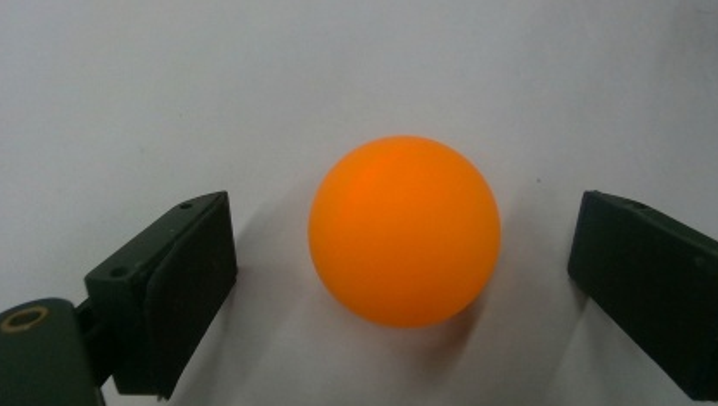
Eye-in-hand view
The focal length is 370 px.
The Euclidean distance from the point at 382,83 to the orange ball at 404,230 measures 7.4 cm.
Looking at the point at 489,175 and the orange ball at 404,230, the one further back is the point at 489,175.
The point at 489,175 and the point at 292,35 sit about 8.5 cm from each other.
From the viewpoint of this photo, the point at 382,83 is 12.5 cm away.
The camera sees the point at 45,104 at a depth of 12.2 cm.
Measured from the camera, the point at 705,152 is 11.1 cm away.
The point at 292,35 lies at roughly 13.4 cm from the camera.
The point at 451,322 is at a depth of 9.2 cm.
